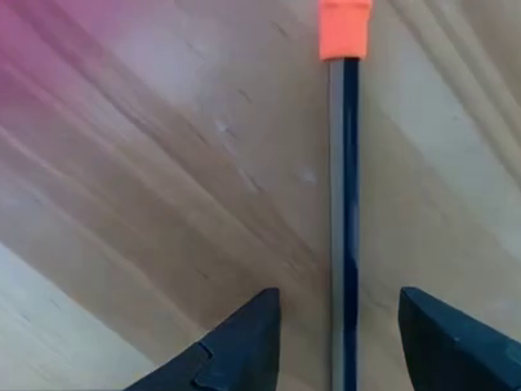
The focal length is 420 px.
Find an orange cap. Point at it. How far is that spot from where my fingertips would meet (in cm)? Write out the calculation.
Where the fingertips would meet: at (345, 305), depth ≈ 10.9 cm
Orange cap: at (337, 25), depth ≈ 9.5 cm
Forward = object depth - fingertip depth = 9.5 - 10.9 = -1.4 cm
Right of the fingertips ≈ -0.3 cm
Down from the fingertips ≈ -6.6 cm
Distance = √(forward² + right² + down²) = √((-1.4)² + (-0.3)² + (-6.6)²) = 6.8 cm
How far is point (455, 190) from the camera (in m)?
0.109
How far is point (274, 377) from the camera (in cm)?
9.3
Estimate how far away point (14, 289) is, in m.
0.106
